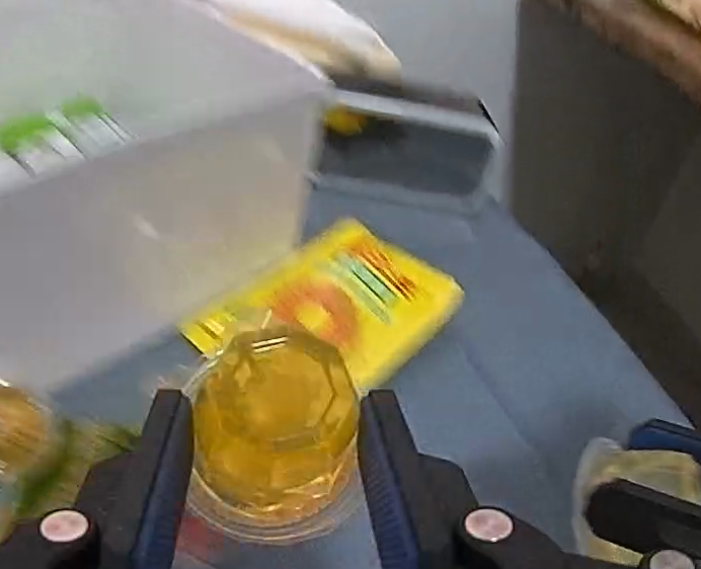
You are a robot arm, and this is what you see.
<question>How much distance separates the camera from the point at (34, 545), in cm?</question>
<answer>Approx. 7.5 cm.</answer>
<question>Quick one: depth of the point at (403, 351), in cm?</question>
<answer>Approx. 31.2 cm.</answer>
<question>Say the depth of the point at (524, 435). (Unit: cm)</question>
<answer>Approx. 30.3 cm.</answer>
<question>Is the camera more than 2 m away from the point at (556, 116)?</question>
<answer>Nope.</answer>
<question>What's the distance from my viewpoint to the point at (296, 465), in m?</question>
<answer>Approx. 0.115 m.</answer>
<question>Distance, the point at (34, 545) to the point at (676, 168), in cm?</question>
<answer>Approx. 141.8 cm.</answer>
